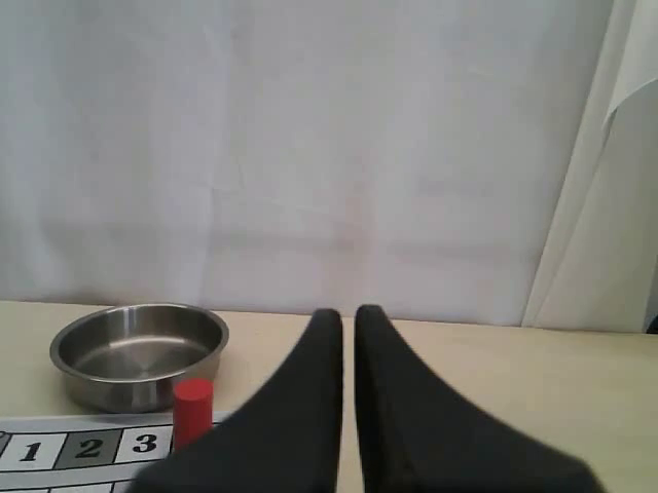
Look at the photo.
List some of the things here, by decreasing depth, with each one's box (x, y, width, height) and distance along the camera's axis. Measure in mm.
1. white curtain: [523, 0, 135, 332]; 708 mm
2. white curtain: [0, 0, 612, 324]; 661 mm
3. silver metal bowl: [50, 304, 179, 109]; 584 mm
4. numbered board: [0, 414, 173, 79]; 438 mm
5. red cylinder: [173, 378, 40, 72]; 434 mm

